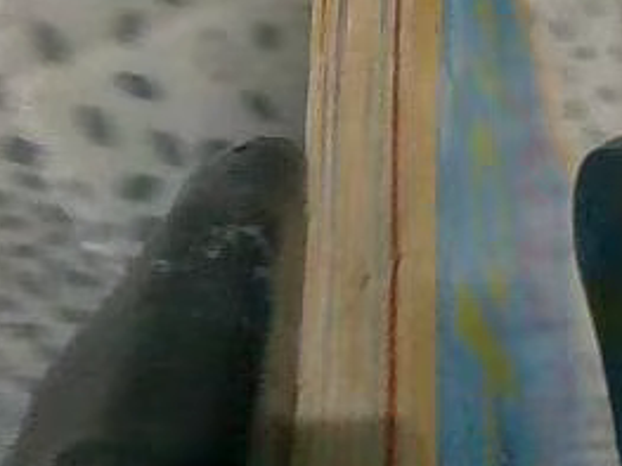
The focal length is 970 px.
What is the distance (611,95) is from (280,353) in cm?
24.5

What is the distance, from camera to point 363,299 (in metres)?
0.091

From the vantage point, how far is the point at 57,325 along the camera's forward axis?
0.534 ft

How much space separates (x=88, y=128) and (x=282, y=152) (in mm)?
88

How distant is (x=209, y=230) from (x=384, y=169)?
0.092ft

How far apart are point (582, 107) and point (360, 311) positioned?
0.213 metres

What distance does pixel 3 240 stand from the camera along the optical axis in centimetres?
16.0

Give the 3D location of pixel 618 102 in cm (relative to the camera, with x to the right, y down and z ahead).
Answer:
(9.8, -4.1, 29.6)

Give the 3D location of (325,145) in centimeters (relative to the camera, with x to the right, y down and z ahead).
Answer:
(0.2, -0.9, 10.0)

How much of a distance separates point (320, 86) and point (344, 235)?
0.020 meters

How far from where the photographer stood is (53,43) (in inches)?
6.82

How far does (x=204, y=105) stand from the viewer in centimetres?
19.0

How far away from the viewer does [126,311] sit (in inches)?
2.73

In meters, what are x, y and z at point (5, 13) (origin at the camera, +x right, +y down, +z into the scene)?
(-0.053, -0.039, 0.169)

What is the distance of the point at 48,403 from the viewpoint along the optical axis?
66mm

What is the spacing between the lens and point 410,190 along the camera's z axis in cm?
9.9

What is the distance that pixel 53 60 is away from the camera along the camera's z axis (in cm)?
17.2
